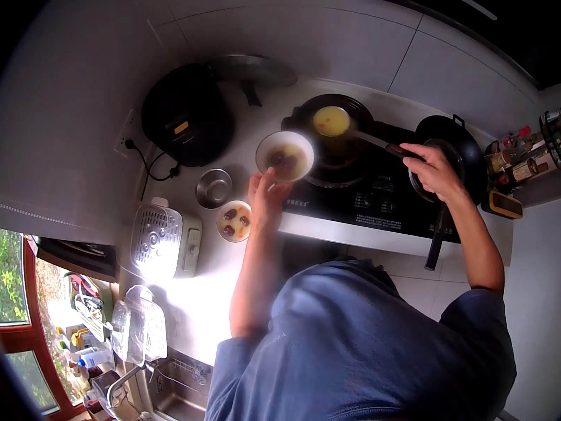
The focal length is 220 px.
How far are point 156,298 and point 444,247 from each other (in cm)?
202.7

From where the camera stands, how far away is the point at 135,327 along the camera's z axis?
67.0 cm

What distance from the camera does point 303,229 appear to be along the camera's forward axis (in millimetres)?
660

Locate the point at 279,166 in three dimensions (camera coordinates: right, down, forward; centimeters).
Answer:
(-0.3, -9.8, 48.0)

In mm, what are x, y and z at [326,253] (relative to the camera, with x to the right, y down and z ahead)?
(308, 292, 1409)

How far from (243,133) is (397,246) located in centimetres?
73.5

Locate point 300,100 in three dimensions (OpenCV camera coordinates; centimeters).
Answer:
(6.8, -42.1, 75.2)

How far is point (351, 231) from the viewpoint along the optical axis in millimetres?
679

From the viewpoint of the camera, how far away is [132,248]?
63.3 cm

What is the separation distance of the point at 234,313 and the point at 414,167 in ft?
1.451

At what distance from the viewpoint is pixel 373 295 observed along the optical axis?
30.2cm

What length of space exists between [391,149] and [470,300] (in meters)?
0.325

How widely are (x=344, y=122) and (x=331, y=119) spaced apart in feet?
0.114

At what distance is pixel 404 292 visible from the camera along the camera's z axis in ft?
4.596

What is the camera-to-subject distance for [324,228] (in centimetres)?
66.7

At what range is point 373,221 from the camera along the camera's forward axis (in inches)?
26.22

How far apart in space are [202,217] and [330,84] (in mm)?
677

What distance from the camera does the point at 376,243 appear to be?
2.298 ft
